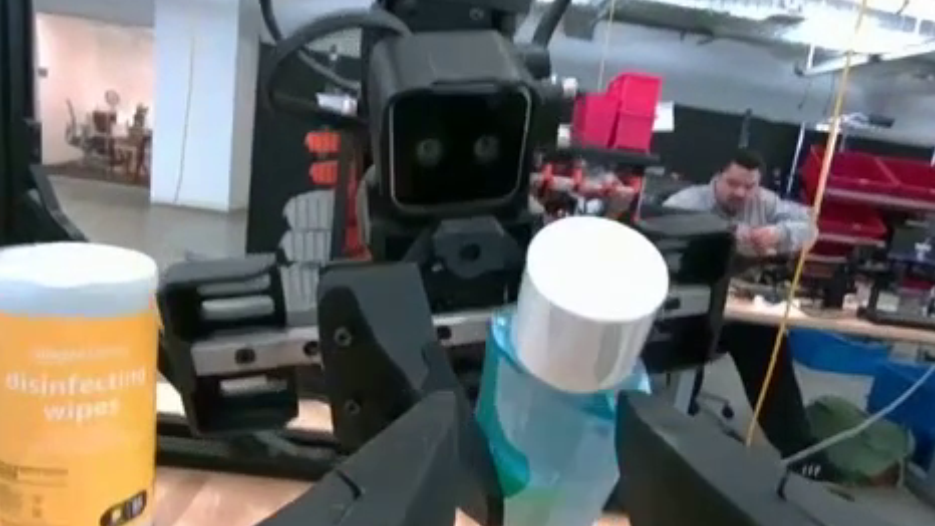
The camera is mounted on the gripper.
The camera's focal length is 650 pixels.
Operator: How wide is the white cap @ column 596, row 278, for grasping purposes? Tell me briefly.
Robot: About 2.1 cm, judging by the image.
